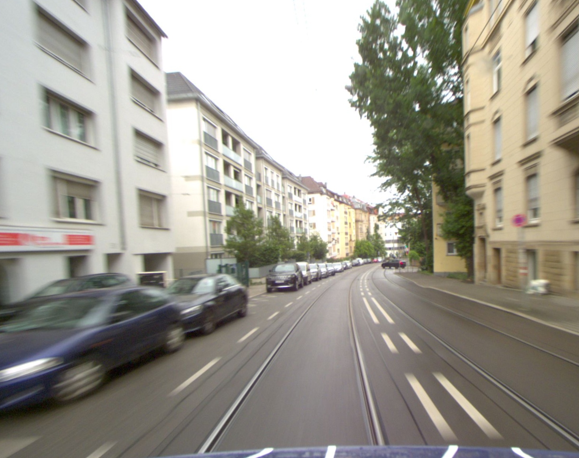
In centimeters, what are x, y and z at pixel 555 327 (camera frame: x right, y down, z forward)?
(670, 245, 805)

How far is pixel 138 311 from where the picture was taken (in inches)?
250

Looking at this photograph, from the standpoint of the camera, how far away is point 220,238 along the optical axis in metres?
32.8

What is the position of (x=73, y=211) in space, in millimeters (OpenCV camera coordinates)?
(-8748, -623, 16251)

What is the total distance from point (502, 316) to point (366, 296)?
754 cm

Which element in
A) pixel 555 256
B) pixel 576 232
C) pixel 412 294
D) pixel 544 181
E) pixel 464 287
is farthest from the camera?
pixel 464 287

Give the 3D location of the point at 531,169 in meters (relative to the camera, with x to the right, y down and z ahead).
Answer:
(10.53, -2.57, 14.70)

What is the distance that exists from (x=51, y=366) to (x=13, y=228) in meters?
10.2

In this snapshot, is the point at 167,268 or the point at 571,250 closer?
the point at 571,250

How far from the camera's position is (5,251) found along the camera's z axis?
12076mm

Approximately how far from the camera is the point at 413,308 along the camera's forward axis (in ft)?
39.5

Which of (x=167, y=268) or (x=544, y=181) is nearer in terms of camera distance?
(x=544, y=181)

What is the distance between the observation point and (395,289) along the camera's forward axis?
66.2 ft

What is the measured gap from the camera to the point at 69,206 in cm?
1604

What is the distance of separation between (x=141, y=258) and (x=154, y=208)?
11.2 ft

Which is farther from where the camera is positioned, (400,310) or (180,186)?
(180,186)

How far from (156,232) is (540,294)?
1841cm

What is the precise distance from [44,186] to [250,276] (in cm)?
1421

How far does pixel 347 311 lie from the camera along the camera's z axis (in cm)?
1177

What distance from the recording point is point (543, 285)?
12.9 m

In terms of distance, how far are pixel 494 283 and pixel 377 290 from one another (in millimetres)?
6560

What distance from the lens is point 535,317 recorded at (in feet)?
30.1

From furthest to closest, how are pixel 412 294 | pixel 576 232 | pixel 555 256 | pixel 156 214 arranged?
pixel 156 214 > pixel 412 294 > pixel 555 256 > pixel 576 232
